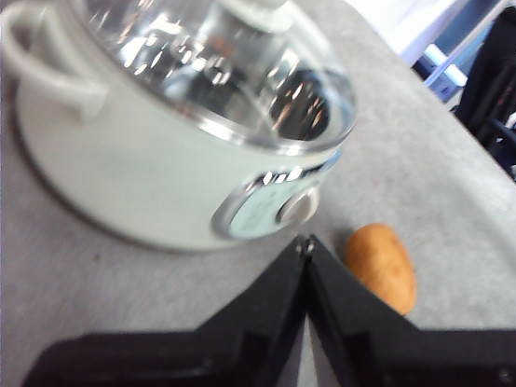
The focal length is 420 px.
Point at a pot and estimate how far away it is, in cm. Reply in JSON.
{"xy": [141, 173], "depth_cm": 26.8}
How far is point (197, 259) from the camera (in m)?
0.350
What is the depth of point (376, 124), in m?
0.717
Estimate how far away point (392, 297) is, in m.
0.403
